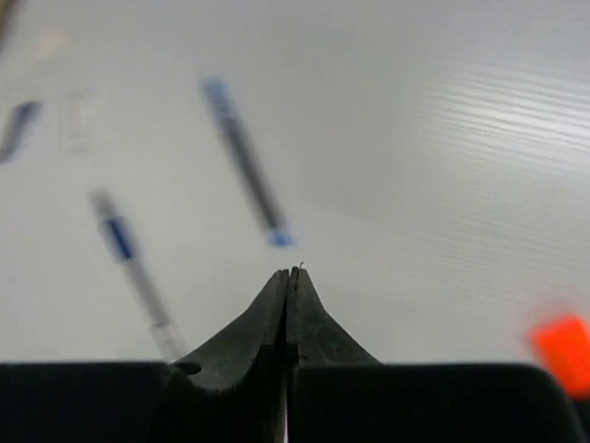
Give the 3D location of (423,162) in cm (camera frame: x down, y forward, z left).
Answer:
(-3.3, 25.5, -7.1)

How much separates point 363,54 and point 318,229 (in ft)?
0.338

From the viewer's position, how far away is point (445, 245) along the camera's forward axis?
252mm

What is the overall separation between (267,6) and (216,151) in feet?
0.304

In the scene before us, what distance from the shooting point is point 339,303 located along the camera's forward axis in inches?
10.65

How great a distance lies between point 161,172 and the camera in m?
0.304

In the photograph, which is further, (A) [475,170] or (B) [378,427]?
(A) [475,170]

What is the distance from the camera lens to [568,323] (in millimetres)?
227

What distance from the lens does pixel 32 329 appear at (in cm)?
34.1

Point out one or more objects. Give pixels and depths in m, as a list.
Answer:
- orange cap (569, 357): 0.222 m

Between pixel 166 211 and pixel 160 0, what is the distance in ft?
0.449

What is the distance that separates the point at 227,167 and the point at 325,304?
10.3 cm

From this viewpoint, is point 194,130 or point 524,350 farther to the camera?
point 194,130

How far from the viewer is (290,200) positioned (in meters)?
0.278

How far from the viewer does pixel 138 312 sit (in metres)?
0.313

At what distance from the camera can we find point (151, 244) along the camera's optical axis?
1.011 ft

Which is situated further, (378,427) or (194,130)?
(194,130)

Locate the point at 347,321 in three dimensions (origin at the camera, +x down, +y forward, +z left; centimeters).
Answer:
(5.8, 27.0, -3.1)
